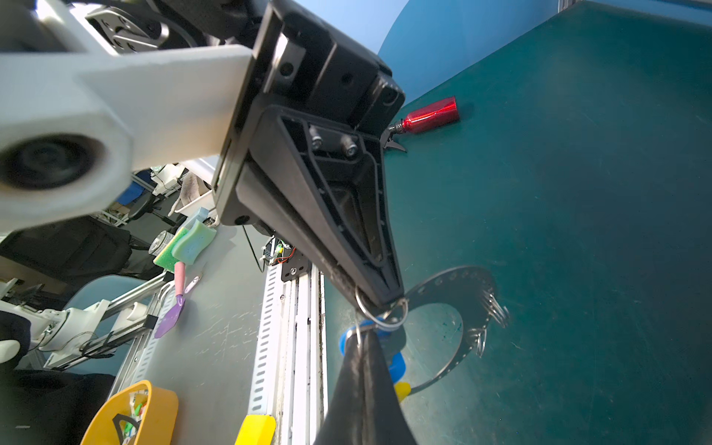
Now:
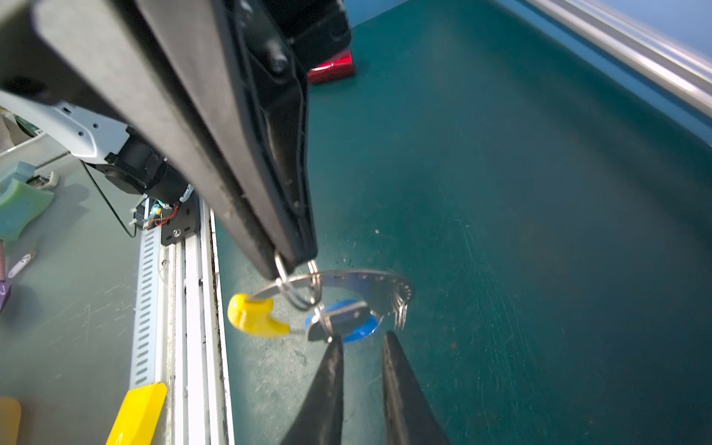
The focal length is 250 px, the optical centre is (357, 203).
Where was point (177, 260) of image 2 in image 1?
[291, 297]
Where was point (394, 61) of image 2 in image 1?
[506, 101]
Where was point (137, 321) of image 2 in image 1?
[258, 348]
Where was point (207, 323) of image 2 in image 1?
[312, 364]
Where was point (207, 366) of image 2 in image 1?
[309, 411]
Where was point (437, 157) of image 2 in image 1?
[574, 205]
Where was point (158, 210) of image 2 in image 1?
[281, 249]
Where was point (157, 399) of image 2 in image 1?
[267, 433]
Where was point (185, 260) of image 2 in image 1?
[298, 297]
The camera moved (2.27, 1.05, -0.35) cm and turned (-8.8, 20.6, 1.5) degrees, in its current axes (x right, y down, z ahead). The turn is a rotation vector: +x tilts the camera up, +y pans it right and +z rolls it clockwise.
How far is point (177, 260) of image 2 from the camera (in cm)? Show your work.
In image 1: (291, 297)
Lens distortion: small
Without the rotation = (291, 297) rotated by (8.8, -20.6, -1.5) degrees = (189, 270)
Parallax in x = 189 - 177 = 12 px
Pixels from centre = 189 - 357 = -168 px
Depth = (focal length · move right - pixels from centre · move ahead) / parallax = (250 · 2.27 - (-168) · (-0.35)) / 12 = (567.5 - 58.8) / 12 = 508.7 / 12 = 42.4 cm
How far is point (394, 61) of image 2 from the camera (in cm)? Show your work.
In image 1: (506, 101)
Lens distortion: small, but non-square pixels can throw off triangulation
Estimated depth ≈ 54.1 cm
